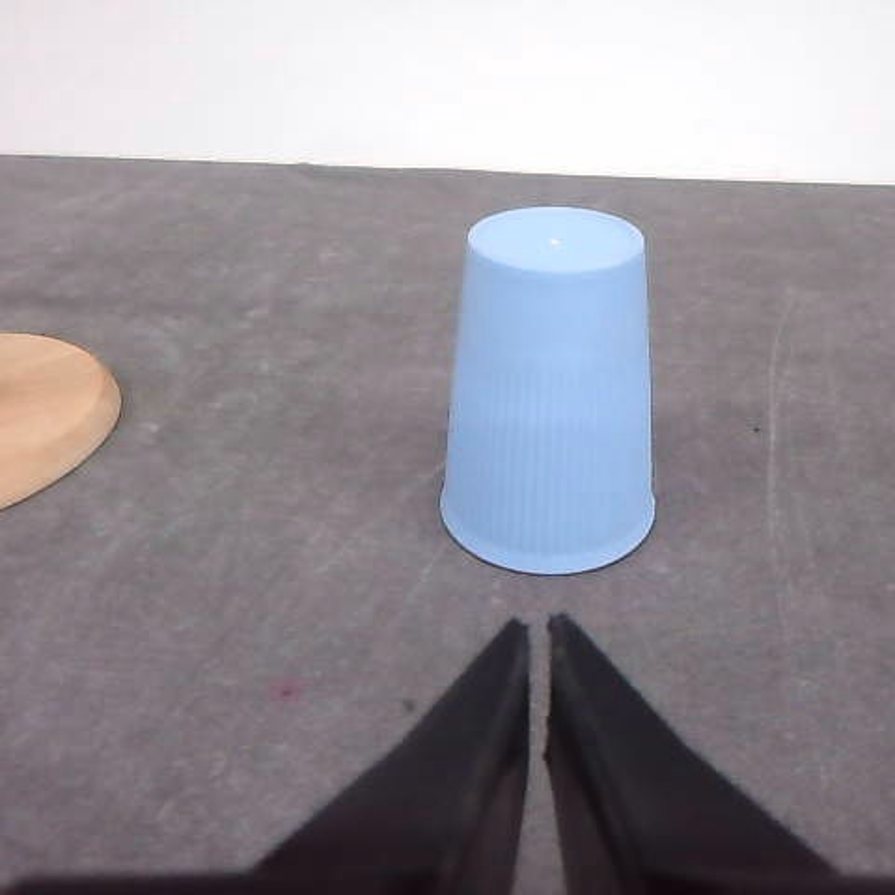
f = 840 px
Q1. How much length does the upside-down cup have?
A1. about 12.6 cm

Q2. What gripper opening do I need for the upside-down cup?
A2. about 6.8 cm

Q3. In this picture, how far from the camera is the upside-down cup?
A3. about 26.3 cm

